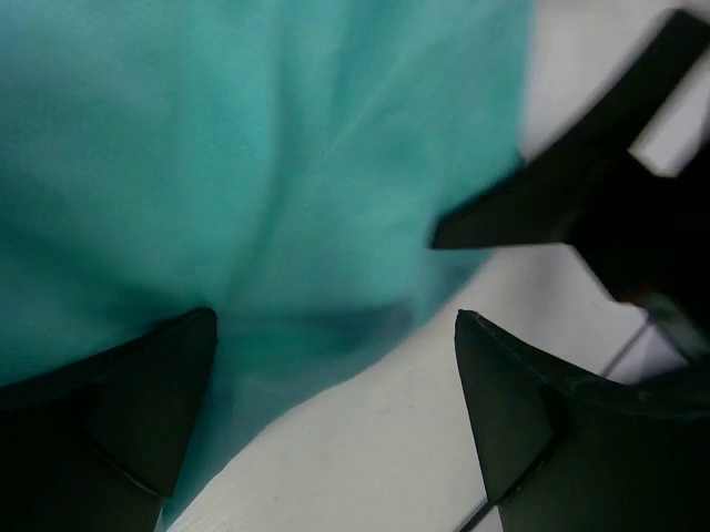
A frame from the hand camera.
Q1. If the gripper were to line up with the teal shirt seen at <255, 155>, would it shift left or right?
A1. left

